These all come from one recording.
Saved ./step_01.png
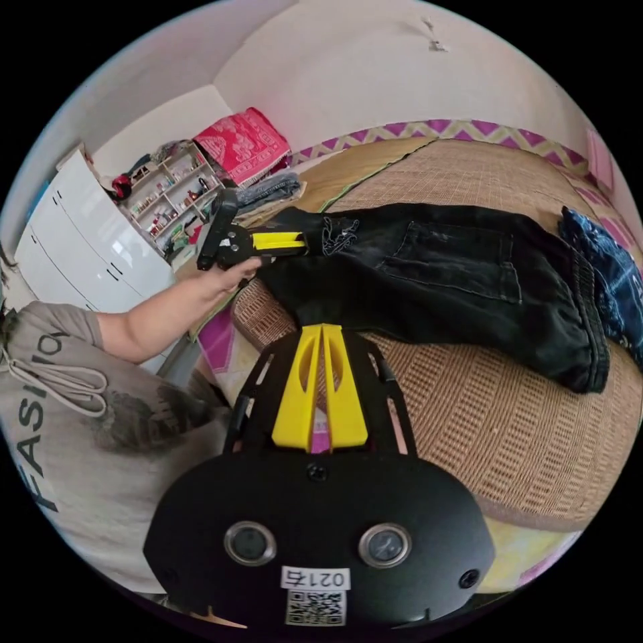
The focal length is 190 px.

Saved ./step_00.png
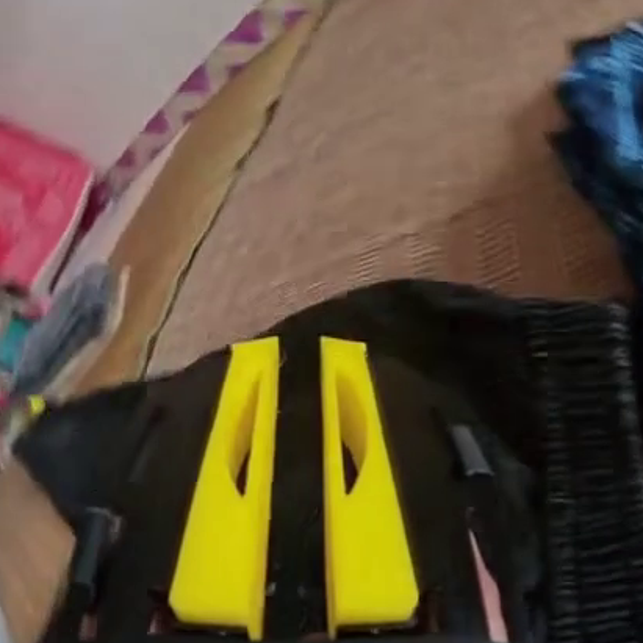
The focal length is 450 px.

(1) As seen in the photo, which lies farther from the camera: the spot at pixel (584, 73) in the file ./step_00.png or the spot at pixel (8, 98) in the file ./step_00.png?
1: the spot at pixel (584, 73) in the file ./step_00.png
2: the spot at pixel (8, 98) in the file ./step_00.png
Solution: 2
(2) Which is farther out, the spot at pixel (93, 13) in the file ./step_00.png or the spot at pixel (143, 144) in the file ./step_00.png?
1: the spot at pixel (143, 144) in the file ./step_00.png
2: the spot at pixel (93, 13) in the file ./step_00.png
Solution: 1
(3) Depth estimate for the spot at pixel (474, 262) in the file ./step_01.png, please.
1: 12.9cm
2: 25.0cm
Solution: 2
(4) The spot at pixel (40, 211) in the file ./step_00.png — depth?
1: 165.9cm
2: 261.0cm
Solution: 2
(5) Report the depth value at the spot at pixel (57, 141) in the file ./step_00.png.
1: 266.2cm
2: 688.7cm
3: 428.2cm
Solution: 1
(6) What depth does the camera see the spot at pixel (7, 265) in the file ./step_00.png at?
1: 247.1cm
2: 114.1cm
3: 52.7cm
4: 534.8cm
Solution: 1
